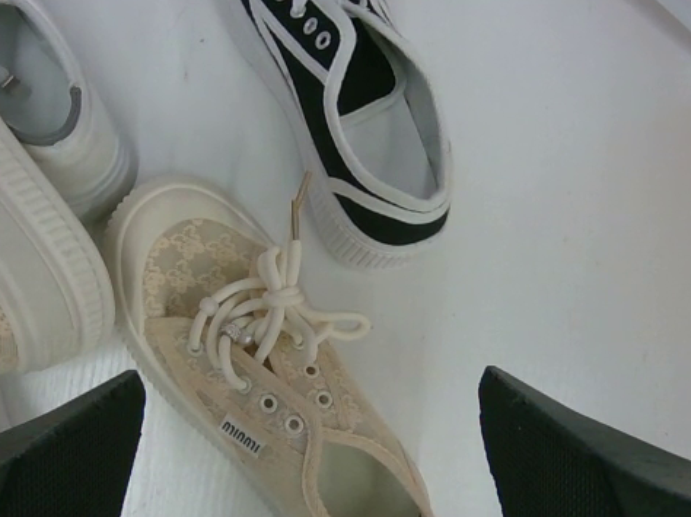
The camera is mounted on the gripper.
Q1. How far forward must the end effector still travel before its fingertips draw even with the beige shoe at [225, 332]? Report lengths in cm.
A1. 9.0

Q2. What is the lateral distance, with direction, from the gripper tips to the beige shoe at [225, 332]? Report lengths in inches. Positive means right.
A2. -1.6

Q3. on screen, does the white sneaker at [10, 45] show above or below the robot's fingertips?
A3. above

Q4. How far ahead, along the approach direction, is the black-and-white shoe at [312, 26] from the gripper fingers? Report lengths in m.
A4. 0.207

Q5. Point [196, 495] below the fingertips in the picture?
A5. yes

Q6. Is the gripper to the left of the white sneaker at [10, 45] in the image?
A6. no

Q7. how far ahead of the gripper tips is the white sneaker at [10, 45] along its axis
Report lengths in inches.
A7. 8.3

